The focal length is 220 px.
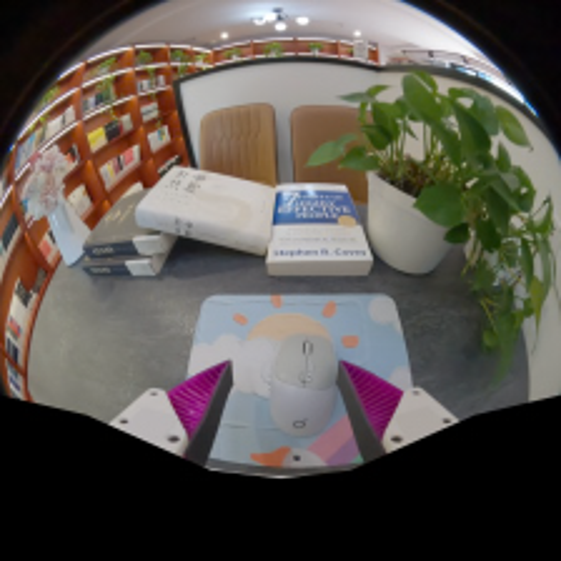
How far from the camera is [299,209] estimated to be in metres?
0.352

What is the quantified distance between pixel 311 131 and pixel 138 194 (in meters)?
0.645

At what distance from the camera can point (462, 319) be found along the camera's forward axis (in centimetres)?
23.2

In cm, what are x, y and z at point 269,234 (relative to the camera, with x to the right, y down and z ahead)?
(-1.7, -6.6, 31.2)

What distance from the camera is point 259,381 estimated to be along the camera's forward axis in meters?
0.214

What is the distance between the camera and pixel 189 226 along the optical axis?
0.282 metres

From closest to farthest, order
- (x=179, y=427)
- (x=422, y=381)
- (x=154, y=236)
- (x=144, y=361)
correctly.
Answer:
(x=179, y=427)
(x=422, y=381)
(x=144, y=361)
(x=154, y=236)

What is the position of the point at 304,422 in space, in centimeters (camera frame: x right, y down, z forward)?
(2.0, 12.6, 16.3)

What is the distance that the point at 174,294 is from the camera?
29.6 cm

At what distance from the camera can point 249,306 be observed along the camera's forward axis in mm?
274

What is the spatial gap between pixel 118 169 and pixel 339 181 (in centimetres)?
204.8

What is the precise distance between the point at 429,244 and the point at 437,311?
0.320ft

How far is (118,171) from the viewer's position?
1471 mm

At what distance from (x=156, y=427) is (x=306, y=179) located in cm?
87.2

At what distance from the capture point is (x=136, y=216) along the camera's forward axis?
26.4 centimetres

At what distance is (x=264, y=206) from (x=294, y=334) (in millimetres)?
213

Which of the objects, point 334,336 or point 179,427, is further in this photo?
point 334,336

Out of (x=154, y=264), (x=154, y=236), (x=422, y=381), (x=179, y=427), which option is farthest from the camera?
(x=154, y=264)

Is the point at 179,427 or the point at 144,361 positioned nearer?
the point at 179,427

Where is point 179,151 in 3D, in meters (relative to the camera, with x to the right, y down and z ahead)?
(-1.442, -1.813, 2.450)

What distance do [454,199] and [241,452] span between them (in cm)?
29.8

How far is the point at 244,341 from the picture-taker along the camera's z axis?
9.64 inches

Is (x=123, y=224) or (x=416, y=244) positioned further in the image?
(x=123, y=224)
